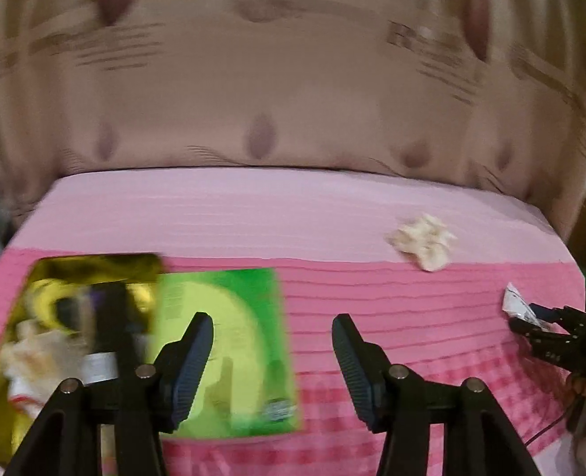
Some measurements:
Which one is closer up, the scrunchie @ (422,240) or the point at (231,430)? The point at (231,430).
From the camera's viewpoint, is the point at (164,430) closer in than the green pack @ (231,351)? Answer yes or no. Yes.
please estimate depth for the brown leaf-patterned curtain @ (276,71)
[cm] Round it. 36 cm.
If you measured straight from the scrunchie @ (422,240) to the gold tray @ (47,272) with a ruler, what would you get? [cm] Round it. 47 cm.
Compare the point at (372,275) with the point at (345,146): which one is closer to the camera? The point at (372,275).
